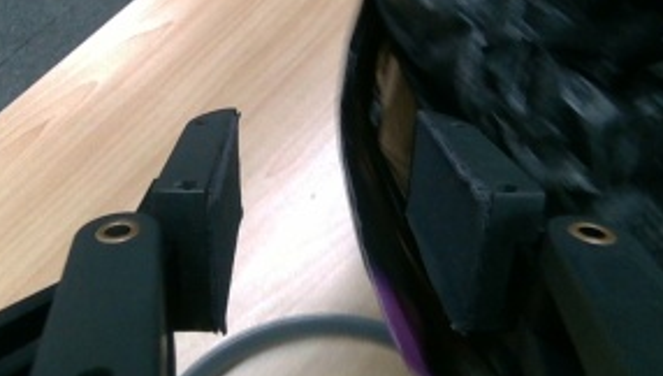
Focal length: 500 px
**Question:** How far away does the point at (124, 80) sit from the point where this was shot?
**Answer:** 40.5 centimeters

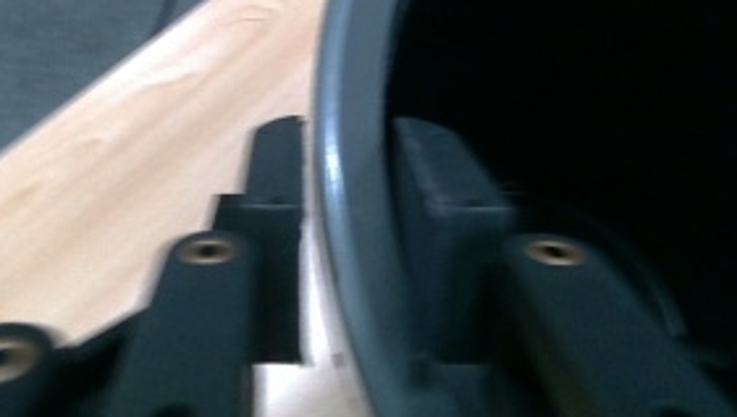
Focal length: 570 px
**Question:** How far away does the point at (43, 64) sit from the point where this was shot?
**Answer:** 110.2 centimeters

